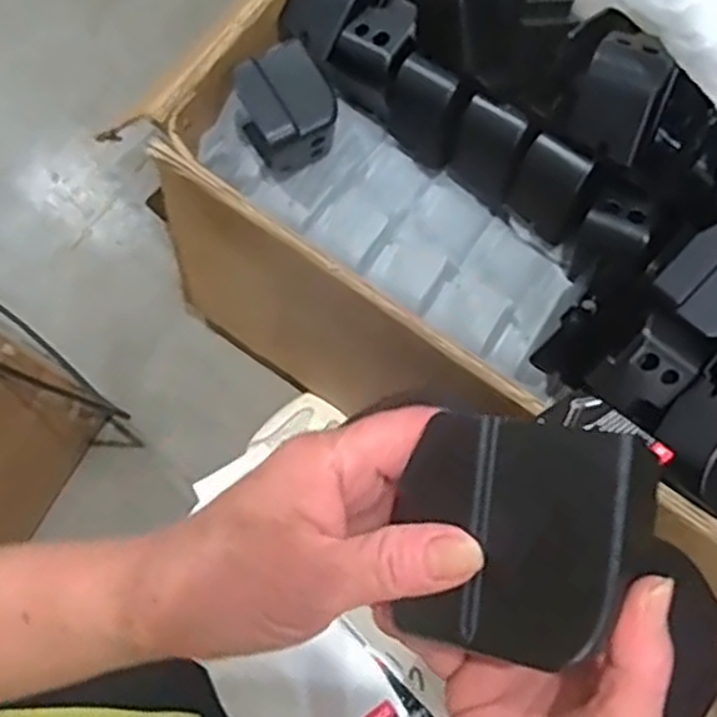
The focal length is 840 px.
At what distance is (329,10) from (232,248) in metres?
0.212

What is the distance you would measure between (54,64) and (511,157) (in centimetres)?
64.8

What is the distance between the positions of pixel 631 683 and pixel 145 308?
739 millimetres

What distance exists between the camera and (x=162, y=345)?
2.919 ft

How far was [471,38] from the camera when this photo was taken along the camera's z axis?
24.03 inches

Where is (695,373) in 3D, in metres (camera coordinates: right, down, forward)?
(0.237, 0.010, 0.568)

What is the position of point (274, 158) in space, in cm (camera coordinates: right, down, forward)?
(-6.4, -16.0, 66.4)

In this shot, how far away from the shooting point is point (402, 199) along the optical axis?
0.690 meters

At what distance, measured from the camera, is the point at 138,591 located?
257 mm

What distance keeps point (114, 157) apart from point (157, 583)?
77.6cm

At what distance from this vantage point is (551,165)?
24.71 inches

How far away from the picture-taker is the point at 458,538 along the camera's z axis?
0.243 m

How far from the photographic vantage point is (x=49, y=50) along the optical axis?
102.7 centimetres

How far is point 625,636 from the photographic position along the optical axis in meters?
0.240

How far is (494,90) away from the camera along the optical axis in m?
0.626

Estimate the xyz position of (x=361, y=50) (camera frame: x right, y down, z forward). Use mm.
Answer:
(4, -250, 669)
